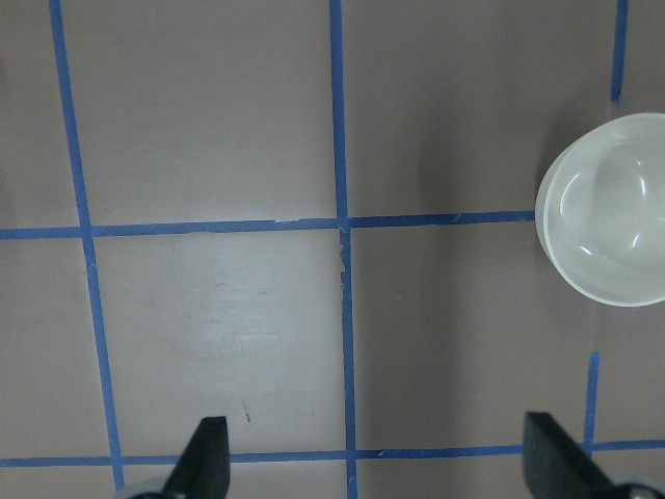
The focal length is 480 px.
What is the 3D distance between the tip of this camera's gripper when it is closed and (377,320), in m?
0.305

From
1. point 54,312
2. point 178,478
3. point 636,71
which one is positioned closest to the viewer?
point 178,478

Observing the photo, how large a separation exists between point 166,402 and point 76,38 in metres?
0.346

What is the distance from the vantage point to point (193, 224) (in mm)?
446

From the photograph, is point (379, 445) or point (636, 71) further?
point (379, 445)

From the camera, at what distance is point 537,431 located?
0.134 m

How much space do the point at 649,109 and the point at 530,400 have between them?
0.293 m

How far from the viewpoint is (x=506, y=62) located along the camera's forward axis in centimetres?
41.8

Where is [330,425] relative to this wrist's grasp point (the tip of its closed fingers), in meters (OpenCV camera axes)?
(-0.017, 0.118, 0.325)

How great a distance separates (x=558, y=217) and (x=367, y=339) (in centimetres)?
20.9

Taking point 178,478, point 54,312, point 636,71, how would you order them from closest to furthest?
1. point 178,478
2. point 636,71
3. point 54,312

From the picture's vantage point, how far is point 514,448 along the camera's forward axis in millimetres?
490

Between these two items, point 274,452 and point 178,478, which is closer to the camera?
point 178,478

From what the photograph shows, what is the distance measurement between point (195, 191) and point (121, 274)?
10.8 centimetres

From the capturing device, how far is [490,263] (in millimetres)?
453

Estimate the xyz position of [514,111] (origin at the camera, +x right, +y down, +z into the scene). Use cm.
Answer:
(15.9, -12.4, 42.6)

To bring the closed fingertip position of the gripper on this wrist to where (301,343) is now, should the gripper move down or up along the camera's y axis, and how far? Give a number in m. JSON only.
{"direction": "down", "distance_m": 0.032}

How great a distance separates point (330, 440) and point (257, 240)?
0.710ft

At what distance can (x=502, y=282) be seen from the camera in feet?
1.498

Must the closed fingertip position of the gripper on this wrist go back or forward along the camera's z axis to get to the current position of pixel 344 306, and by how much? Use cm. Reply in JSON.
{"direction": "forward", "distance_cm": 30.1}

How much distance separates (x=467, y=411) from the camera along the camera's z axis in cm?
48.2

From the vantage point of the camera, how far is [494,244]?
0.450m

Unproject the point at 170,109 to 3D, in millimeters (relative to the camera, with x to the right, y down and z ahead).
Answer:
(-145, -125, 426)

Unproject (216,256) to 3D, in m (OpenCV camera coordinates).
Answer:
(-0.111, 0.004, 0.452)

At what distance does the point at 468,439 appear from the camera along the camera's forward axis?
0.488 m

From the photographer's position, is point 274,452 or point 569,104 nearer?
point 569,104

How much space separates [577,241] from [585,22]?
0.624 feet
